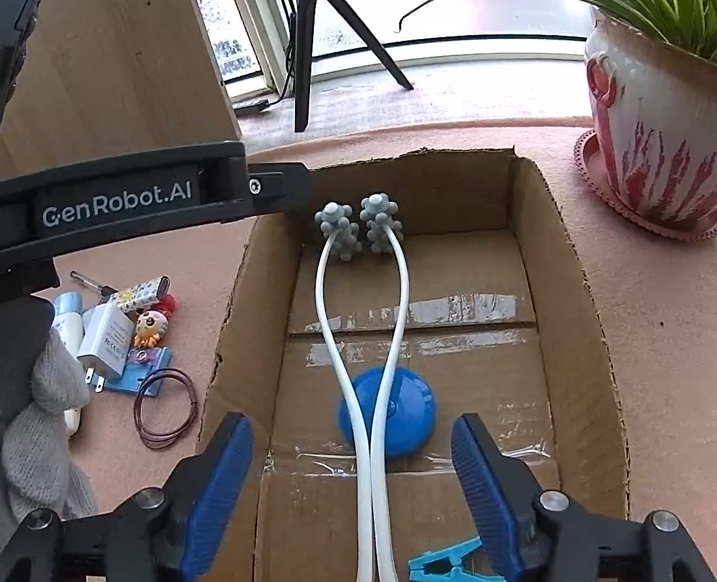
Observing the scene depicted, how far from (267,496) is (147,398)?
0.398 ft

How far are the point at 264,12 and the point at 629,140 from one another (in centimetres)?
42.9

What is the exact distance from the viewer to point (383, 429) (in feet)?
0.578

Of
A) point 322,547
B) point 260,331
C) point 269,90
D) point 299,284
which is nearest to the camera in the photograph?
point 322,547

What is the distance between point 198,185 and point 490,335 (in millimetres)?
181

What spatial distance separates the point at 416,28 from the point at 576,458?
541 mm

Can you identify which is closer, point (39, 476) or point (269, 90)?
point (39, 476)

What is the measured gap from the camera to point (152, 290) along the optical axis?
0.272 meters

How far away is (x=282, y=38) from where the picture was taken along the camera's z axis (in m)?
0.444

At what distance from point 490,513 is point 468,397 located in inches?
5.20

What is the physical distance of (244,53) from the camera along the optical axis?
489 millimetres

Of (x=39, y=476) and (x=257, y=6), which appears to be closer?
(x=39, y=476)

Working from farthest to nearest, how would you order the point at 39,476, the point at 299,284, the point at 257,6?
the point at 257,6 → the point at 299,284 → the point at 39,476

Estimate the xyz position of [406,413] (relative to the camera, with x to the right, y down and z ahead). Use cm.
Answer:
(2.4, 5.9, 18.9)

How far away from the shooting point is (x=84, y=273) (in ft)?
1.167

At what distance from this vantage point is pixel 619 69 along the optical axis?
17.7cm

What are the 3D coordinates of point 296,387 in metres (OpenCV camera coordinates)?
(-0.036, 0.056, 0.227)

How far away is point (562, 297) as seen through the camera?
0.608 ft

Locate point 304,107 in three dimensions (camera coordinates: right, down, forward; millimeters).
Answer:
(-58, -202, 407)

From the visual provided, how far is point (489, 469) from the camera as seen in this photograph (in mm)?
84

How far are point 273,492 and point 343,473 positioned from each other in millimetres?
39

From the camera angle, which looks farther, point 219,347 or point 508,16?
point 508,16

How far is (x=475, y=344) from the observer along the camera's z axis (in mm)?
220
